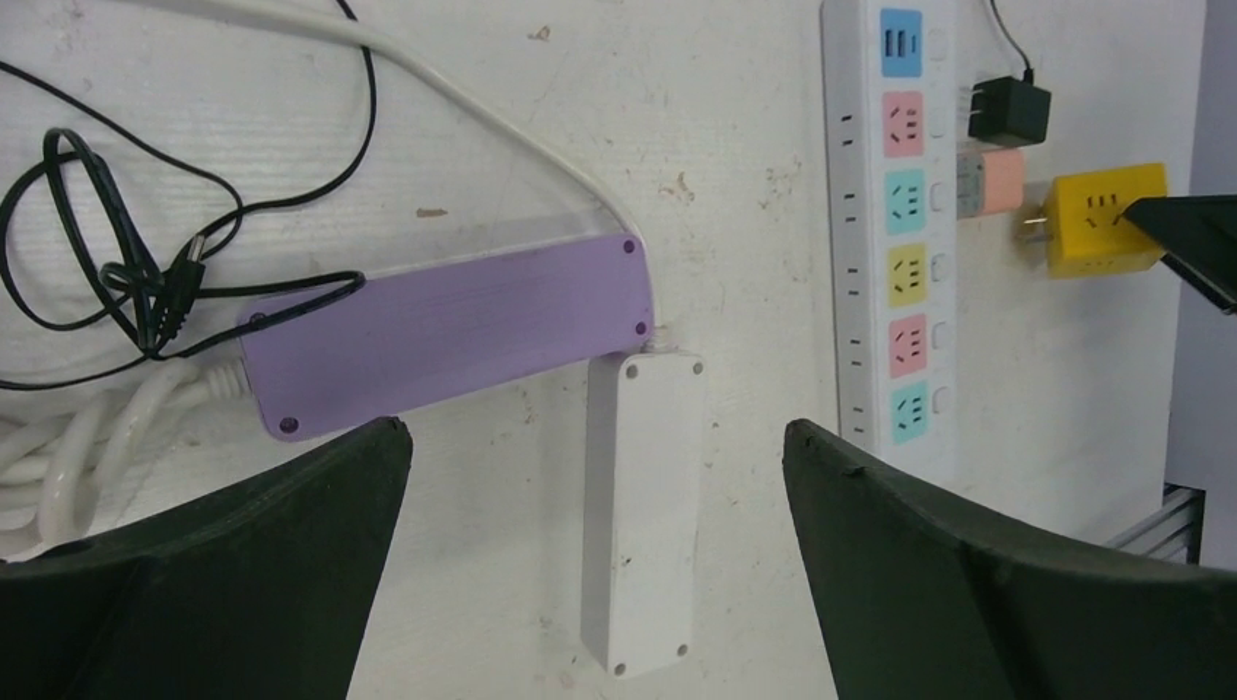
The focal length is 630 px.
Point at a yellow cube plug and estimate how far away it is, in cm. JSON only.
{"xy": [1097, 244], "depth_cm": 41.7}
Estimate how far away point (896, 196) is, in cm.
35.2
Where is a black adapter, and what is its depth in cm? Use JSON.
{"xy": [1011, 105], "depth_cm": 39.9}
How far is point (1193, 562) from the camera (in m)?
0.70
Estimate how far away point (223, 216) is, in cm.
22.4
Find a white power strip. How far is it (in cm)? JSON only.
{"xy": [887, 37], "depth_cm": 33.2}
